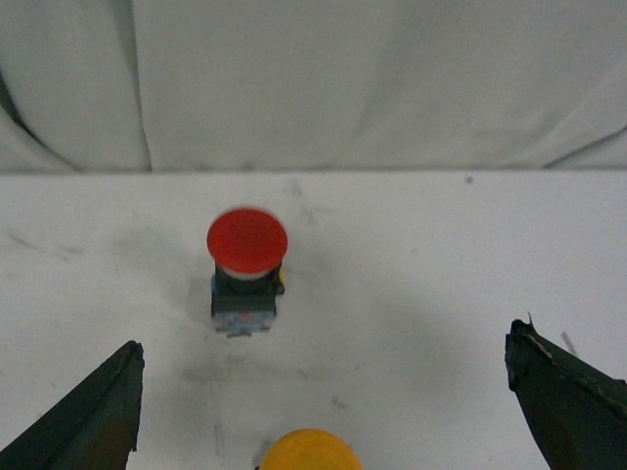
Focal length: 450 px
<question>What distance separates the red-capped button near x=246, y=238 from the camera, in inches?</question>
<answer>8.2 inches</answer>
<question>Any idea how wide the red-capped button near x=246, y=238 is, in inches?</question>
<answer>1.5 inches</answer>
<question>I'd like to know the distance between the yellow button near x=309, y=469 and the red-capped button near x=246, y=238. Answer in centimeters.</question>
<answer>10.0 centimeters</answer>
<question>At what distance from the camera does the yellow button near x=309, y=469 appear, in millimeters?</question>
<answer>152 millimeters</answer>
